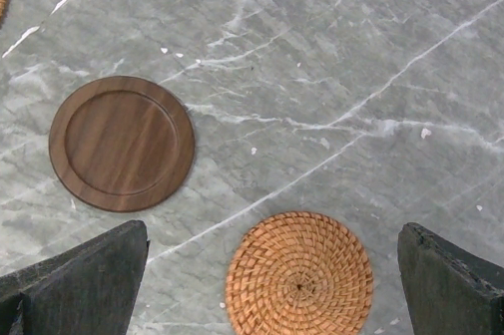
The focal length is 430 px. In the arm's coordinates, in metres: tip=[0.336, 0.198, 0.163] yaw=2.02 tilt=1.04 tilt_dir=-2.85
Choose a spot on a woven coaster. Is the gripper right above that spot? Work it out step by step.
Woven coaster: at (299, 273)
Going straight down, the gripper lands at: (226, 237)
Offset right in the picture ≈ 0.051 m
Offset up in the picture ≈ -0.026 m
Picture right, in the arm's axes = (cos(yaw), sin(yaw)) = (cos(2.02), sin(2.02)) = (-0.434, 0.901)
Picture up, in the arm's axes = (-sin(yaw), cos(yaw)) = (-0.901, -0.434)
Move = offset right * picture right + offset up * picture up = 0.051 * (-0.434, 0.901) + (-0.026) * (-0.901, -0.434) = (0.001, 0.057) m
Target = tip + move = (0.336, 0.198) + (0.001, 0.057) = (0.337, 0.255) m
Length of the move = sqrt(0.001^2 + 0.057^2) = 0.057 m
Lined up (within 0.02 m)? 0.057 >= 0.02, so no
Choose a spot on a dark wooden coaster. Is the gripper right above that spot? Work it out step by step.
Dark wooden coaster: at (123, 137)
Going straight down, the gripper lands at: (226, 237)
Offset right in the picture ≈ -0.070 m
Offset up in the picture ≈ 0.065 m
Picture right, in the arm's axes = (cos(yaw), sin(yaw)) = (cos(2.02), sin(2.02)) = (-0.434, 0.901)
Picture up, in the arm's axes = (-sin(yaw), cos(yaw)) = (-0.901, -0.434)
Move = offset right * picture right + offset up * picture up = -0.070 * (-0.434, 0.901) + 0.065 * (-0.901, -0.434) = (-0.028, -0.091) m
Target = tip + move = (0.336, 0.198) + (-0.028, -0.091) = (0.308, 0.107) m
Length of the move = sqrt((-0.028)^2 + (-0.091)^2) = 0.095 m
Lined up (within 0.02 m)? 0.095 >= 0.02, so no
